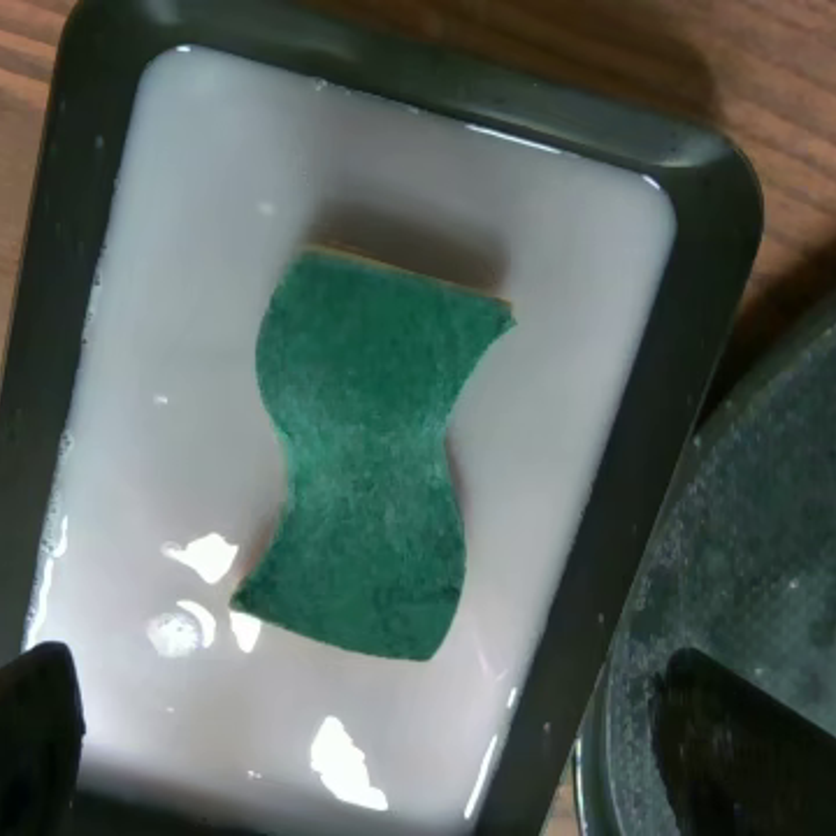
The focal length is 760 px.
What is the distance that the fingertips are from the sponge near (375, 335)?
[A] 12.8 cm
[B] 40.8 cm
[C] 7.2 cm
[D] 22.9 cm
[A]
